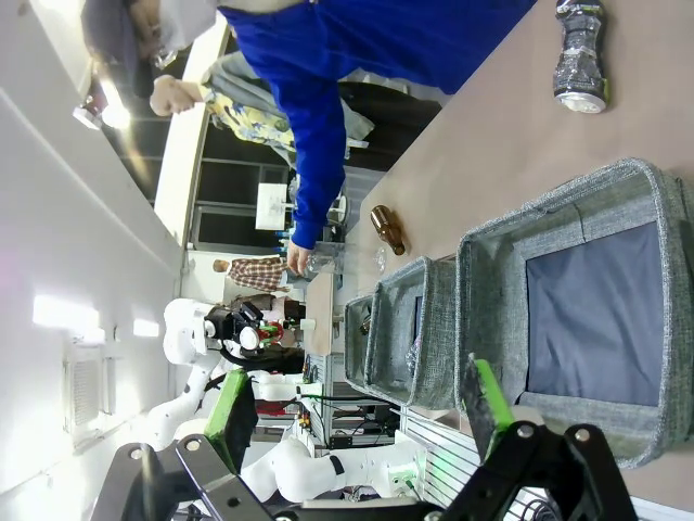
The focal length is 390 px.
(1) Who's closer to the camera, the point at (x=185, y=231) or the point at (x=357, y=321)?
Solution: The point at (x=357, y=321), it seems.
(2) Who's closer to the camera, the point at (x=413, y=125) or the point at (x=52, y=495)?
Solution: The point at (x=413, y=125), it seems.
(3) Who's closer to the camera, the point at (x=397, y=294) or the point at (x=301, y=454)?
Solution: The point at (x=397, y=294), it seems.
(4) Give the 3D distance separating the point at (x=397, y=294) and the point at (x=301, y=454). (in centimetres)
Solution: The distance is about 51.5 cm.
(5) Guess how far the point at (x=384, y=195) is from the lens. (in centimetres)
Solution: About 107.2 cm from the camera.
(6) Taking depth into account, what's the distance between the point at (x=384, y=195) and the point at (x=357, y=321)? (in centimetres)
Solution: It's about 35.5 cm.
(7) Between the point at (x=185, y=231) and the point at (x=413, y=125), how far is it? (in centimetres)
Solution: Roughly 446.1 cm.
